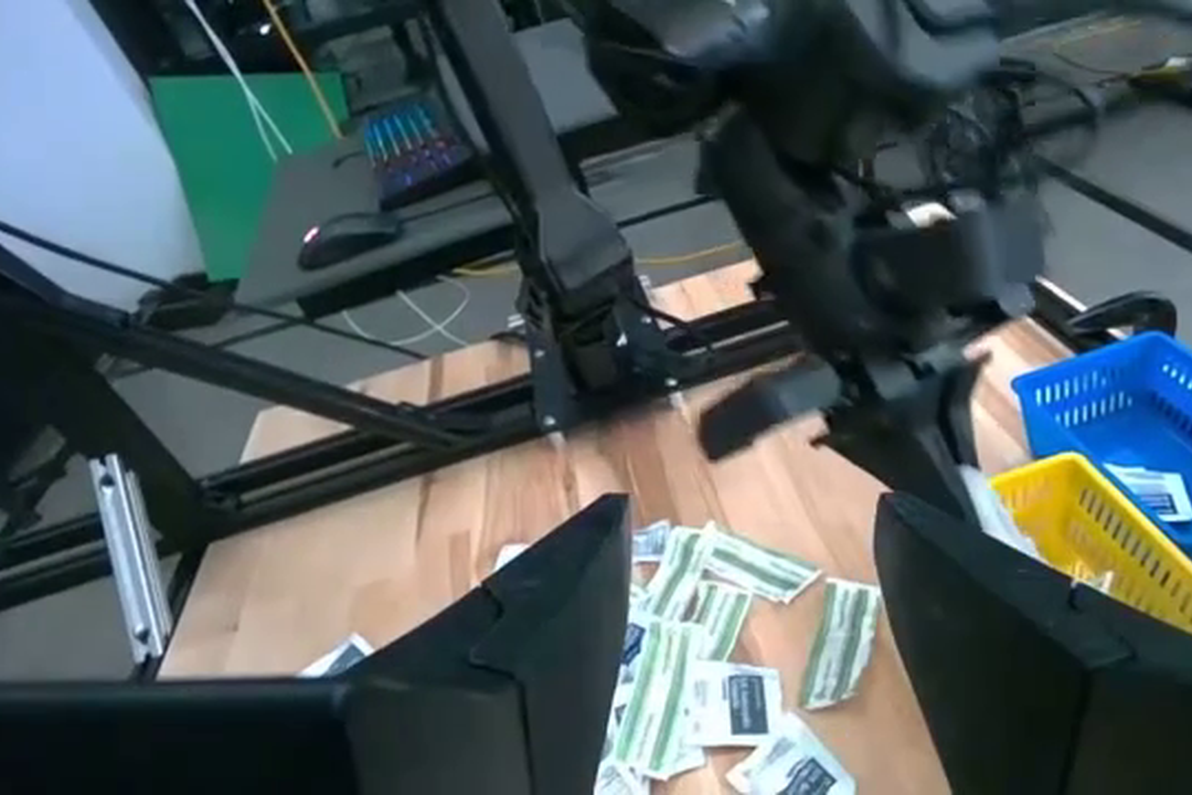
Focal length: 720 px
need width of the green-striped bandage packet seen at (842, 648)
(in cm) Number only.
3.1
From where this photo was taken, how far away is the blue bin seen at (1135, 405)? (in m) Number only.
0.497
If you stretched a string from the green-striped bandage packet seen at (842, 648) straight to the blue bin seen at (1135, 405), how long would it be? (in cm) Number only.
27.9
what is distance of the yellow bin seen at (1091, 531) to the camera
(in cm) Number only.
40.7
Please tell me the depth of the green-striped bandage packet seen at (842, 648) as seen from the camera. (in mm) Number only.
405
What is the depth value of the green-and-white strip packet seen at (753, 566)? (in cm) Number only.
46.3
